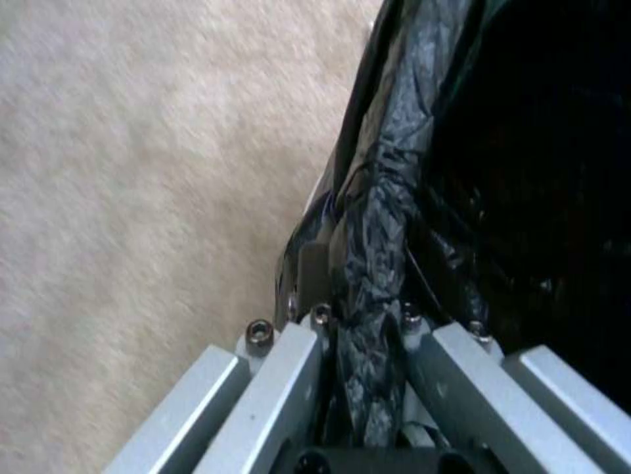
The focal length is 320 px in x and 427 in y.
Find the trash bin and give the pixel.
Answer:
(526, 164)

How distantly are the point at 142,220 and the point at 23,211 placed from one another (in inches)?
3.62

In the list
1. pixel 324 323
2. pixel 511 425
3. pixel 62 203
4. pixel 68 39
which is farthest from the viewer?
pixel 68 39

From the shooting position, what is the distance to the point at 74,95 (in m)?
0.32

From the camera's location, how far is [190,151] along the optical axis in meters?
0.35

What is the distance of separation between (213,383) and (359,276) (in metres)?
0.05

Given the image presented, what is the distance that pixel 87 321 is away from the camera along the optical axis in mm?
266

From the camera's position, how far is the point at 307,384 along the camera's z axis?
86mm

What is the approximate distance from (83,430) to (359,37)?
0.52 metres

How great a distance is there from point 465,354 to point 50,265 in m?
0.32

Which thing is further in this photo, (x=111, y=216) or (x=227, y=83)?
(x=227, y=83)

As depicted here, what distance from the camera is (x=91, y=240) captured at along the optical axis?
286 mm

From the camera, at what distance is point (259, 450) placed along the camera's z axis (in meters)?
0.06

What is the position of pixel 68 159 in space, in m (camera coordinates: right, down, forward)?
(-0.234, -0.052, 0.301)

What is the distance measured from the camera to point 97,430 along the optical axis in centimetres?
24.6

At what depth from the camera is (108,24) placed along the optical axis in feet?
1.19

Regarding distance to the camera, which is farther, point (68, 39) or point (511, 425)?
point (68, 39)

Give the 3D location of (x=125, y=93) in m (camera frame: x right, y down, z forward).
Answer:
(-0.204, -0.113, 0.344)
